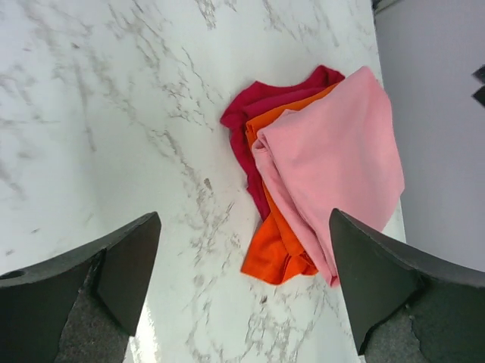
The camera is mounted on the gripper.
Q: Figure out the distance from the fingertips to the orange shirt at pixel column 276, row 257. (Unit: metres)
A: approx. 0.228m
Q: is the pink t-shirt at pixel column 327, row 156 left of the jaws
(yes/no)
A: no
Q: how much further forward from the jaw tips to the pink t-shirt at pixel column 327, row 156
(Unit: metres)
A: approx. 0.160m
